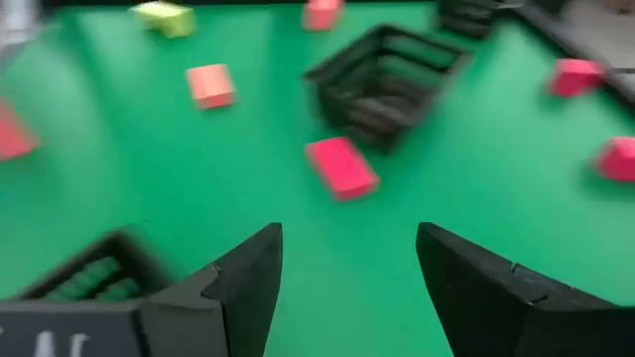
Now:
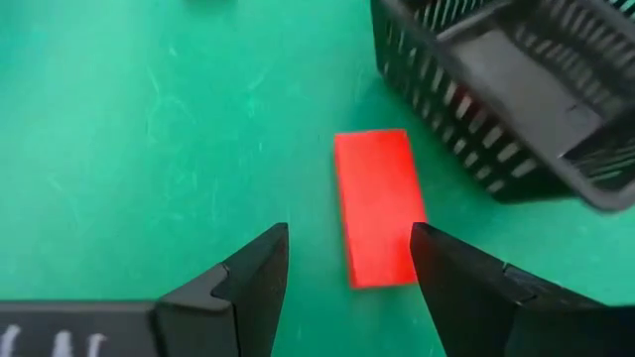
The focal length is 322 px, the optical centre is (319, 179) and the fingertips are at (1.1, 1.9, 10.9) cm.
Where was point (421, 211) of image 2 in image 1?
[363, 162]
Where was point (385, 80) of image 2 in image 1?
[328, 121]
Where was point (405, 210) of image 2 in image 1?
[355, 163]
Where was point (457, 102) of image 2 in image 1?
[361, 115]
